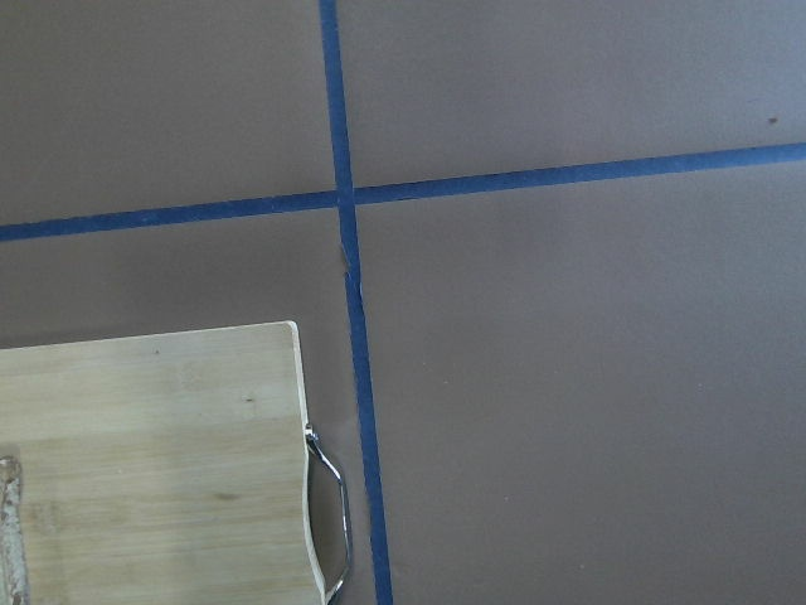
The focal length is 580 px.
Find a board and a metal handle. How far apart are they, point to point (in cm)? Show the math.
Board: pixel (160, 441), depth ≈ 34.7 cm
Metal handle: pixel (311, 440), depth ≈ 34.9 cm
Gap in the image plane ≈ 9.0 cm
Depth gap = 34.9 − 34.7 = 0.2 cm
Straight-line distance = √(gap in the image plane² + depth gap²) = √(9.0² + 0.2²) = 9.0 cm
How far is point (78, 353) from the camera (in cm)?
34.9
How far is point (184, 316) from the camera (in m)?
0.357
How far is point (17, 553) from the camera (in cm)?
34.7
